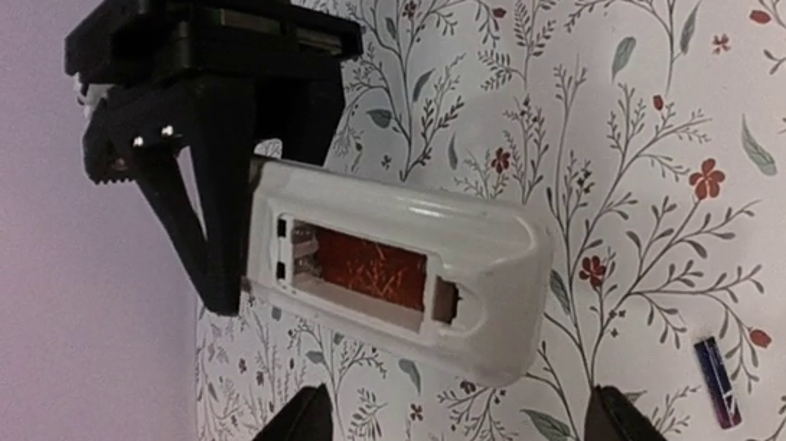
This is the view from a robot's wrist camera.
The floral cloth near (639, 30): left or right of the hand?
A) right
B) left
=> A)
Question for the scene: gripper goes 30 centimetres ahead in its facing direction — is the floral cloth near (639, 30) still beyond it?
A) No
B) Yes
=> A)
